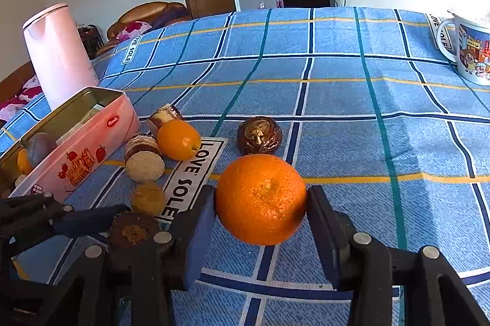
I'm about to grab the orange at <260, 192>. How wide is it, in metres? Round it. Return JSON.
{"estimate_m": 0.04}

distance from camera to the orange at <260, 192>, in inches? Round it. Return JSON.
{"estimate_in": 4}

